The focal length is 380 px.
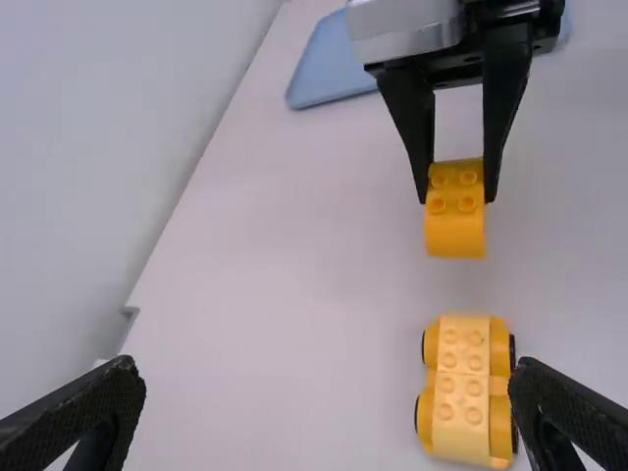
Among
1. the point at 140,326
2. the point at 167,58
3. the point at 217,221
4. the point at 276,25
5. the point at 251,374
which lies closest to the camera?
the point at 251,374

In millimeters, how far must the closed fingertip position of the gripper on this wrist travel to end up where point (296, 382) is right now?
250

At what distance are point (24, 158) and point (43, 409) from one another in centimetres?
46.8

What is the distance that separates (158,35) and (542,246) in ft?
1.986

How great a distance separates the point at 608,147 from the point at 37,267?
587 millimetres

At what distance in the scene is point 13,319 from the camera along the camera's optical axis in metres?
0.401

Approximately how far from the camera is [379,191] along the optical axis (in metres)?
0.414

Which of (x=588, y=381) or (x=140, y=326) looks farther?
(x=140, y=326)

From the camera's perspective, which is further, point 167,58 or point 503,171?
point 167,58

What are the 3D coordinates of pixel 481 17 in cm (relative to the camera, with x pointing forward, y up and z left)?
(17.9, 10.5, -7.5)

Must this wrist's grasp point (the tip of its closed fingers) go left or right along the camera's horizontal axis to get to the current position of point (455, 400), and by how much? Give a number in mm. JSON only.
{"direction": "right", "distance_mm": 81}

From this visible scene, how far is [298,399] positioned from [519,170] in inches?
11.33

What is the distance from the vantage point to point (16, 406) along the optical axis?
0.397m

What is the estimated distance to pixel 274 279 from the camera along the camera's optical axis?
405 millimetres

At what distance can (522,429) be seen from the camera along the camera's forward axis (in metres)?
0.090

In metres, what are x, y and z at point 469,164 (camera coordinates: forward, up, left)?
(0.223, 0.044, -0.086)

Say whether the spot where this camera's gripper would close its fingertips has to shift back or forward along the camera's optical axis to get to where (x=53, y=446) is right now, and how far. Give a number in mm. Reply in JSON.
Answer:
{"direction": "back", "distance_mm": 29}

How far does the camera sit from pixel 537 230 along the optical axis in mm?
317

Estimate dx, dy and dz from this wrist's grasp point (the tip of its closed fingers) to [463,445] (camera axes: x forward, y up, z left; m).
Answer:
(0.128, -0.087, -0.082)

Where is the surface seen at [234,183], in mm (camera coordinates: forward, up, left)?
(537, 77, 124)

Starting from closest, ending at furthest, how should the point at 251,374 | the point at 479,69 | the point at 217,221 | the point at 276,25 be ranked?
1. the point at 479,69
2. the point at 251,374
3. the point at 217,221
4. the point at 276,25

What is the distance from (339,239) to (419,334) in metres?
0.133

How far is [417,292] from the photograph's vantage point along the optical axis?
0.329 metres

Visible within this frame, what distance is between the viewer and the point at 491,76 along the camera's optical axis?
185mm

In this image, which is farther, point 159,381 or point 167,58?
point 167,58

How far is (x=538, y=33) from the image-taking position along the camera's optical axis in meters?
0.181

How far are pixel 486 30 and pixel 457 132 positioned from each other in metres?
0.245
